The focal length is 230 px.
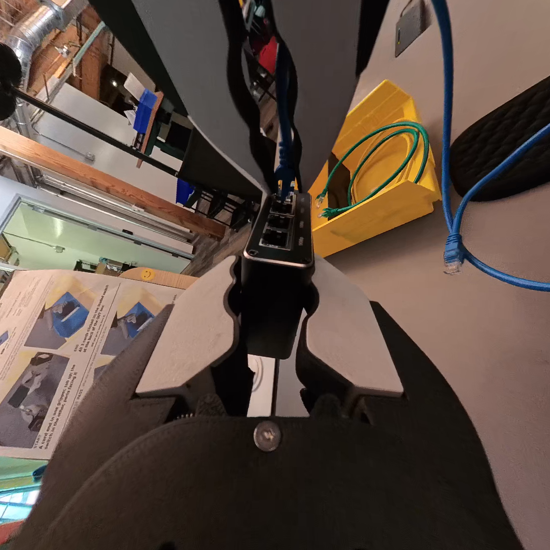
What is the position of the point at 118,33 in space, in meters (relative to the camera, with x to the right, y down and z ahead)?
(-0.050, -0.076, 0.073)

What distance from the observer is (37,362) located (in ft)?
1.21

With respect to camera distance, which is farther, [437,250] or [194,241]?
[194,241]

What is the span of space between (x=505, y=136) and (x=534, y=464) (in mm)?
351

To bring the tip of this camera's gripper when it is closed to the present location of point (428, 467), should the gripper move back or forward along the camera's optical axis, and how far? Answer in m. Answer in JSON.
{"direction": "back", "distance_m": 0.098}

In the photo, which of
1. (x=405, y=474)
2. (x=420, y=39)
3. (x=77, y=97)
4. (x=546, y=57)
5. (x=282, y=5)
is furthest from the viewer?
(x=77, y=97)

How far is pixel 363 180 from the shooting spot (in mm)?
470

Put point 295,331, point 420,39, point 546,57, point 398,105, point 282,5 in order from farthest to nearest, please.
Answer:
point 420,39, point 398,105, point 546,57, point 295,331, point 282,5

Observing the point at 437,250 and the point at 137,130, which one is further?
the point at 137,130

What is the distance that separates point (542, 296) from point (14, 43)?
4918mm

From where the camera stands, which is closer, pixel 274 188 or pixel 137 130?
pixel 274 188

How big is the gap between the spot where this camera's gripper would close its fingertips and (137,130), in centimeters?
262.4

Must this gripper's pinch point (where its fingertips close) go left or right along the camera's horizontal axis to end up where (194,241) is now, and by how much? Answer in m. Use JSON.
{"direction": "left", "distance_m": 1.624}

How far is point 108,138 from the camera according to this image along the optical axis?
1602mm

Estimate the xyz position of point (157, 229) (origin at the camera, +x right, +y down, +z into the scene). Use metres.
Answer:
(-2.334, -0.917, 4.602)

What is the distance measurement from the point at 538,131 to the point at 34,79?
19.038ft

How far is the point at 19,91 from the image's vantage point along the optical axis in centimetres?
136.5

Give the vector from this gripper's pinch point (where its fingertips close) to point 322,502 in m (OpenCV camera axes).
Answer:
(0.009, 0.050, -0.103)

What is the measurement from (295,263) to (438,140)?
0.44 meters

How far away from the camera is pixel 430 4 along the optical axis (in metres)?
0.51

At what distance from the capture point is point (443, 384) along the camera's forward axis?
64 millimetres

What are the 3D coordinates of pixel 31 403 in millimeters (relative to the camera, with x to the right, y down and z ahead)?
(-368, 194, 349)

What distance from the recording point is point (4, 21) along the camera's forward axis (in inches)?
106.66

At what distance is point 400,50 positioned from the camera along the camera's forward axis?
525mm

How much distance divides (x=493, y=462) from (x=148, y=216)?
5.18 m

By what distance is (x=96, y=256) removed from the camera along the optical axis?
473.3cm

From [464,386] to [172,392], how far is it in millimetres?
321
